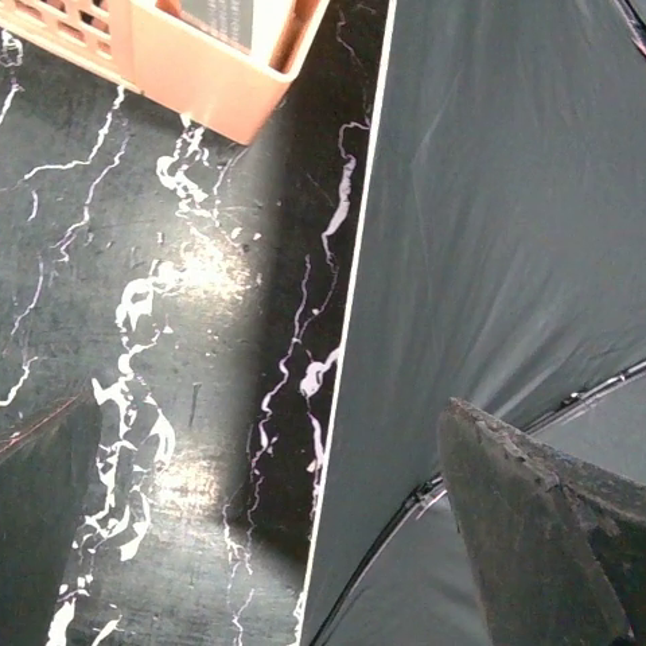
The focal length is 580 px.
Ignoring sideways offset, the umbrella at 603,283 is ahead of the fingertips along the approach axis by 7in.
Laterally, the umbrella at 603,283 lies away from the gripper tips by 8in to the right.
